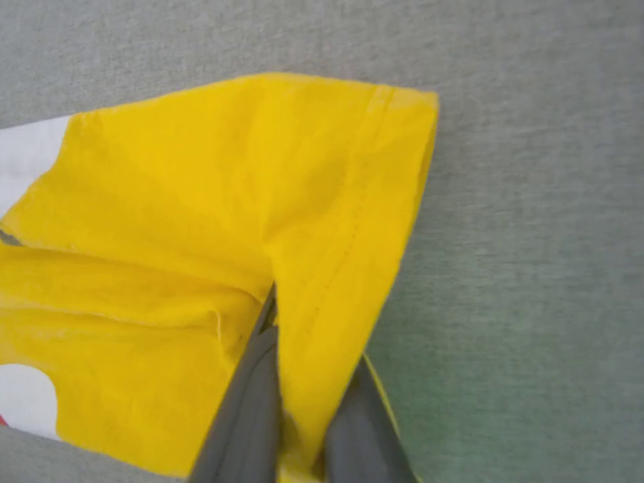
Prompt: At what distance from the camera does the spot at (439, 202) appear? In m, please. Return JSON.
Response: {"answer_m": 0.104}

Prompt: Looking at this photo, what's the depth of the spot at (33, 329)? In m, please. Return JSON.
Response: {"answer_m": 0.130}

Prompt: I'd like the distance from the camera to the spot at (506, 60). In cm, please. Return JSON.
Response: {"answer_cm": 10.3}

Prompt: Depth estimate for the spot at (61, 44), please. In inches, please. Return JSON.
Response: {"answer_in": 6.0}

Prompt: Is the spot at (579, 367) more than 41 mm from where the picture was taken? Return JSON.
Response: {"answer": true}

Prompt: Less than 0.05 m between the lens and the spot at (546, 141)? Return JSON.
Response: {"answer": false}

